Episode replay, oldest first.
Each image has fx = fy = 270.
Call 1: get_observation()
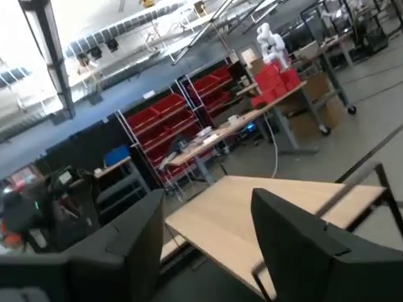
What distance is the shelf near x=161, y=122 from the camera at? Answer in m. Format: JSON {"answer_m": 4.49}
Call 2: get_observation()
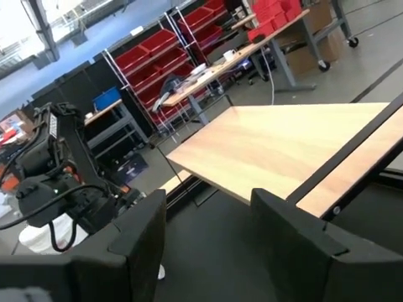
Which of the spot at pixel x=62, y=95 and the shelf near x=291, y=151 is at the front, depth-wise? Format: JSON {"answer": "shelf near x=291, y=151"}
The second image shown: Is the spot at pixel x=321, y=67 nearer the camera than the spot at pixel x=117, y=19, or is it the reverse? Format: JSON {"answer": "spot at pixel x=321, y=67"}
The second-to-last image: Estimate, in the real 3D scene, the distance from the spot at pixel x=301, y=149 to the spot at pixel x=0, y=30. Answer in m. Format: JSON {"answer_m": 3.62}
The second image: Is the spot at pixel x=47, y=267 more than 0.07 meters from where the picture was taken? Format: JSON {"answer": false}
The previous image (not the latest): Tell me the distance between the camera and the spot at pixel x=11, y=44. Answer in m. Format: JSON {"answer_m": 2.95}
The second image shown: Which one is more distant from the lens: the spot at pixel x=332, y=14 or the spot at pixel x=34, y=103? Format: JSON {"answer": "spot at pixel x=34, y=103"}
